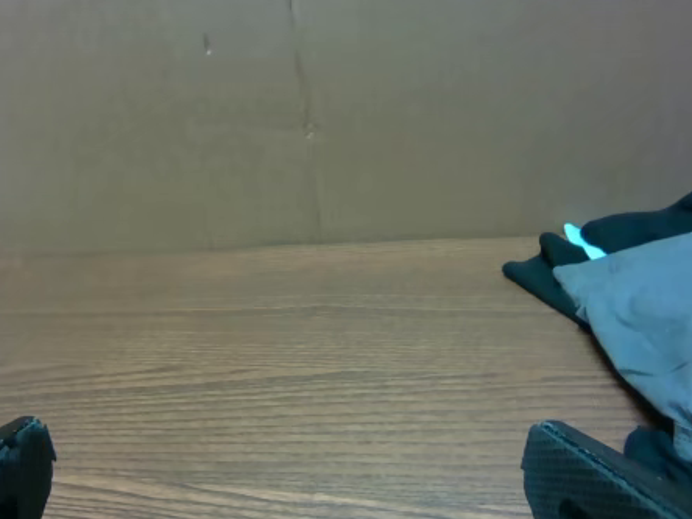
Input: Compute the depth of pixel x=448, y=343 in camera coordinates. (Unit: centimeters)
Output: 43.6 cm.
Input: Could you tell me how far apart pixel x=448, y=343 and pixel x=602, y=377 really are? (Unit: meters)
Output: 0.112 m.
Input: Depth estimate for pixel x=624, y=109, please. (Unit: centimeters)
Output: 56.9 cm.
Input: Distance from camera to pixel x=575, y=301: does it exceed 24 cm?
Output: Yes.
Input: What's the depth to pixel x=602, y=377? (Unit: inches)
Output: 15.2 in.
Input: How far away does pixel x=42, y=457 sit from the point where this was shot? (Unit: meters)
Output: 0.087 m.
